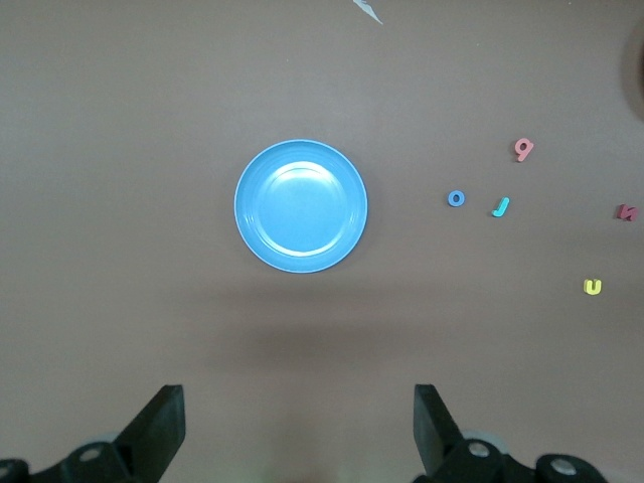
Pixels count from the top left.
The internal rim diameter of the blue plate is 18.4 cm.
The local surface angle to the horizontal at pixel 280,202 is 2°.
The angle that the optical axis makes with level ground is 83°.
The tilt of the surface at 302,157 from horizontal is 20°.
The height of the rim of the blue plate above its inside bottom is 1.7 cm.
